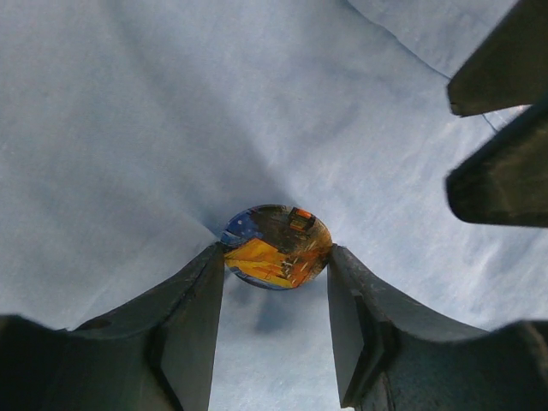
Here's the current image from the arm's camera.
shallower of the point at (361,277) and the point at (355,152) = point at (361,277)
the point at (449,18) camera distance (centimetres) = 14.7
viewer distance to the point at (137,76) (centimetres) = 12.6
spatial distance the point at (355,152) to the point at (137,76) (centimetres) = 8.6
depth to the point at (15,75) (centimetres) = 11.9
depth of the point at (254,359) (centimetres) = 15.5
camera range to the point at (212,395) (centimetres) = 15.8
